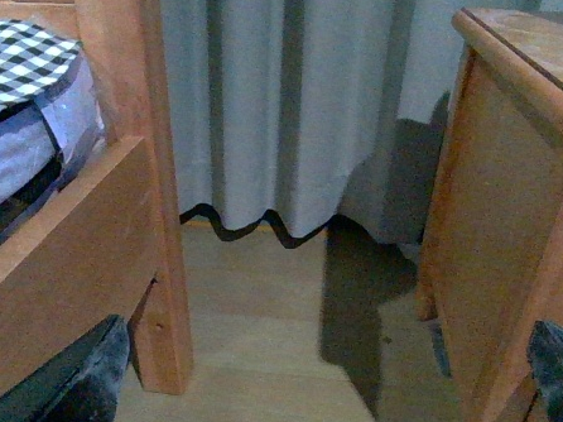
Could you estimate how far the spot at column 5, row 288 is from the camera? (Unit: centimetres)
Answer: 28.0 centimetres.
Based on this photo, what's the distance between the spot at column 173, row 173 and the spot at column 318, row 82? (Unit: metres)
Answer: 0.381 metres.
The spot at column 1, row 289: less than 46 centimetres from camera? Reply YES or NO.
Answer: YES.
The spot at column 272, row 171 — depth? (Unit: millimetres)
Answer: 995 millimetres.
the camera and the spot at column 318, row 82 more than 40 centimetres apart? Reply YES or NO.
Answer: YES.
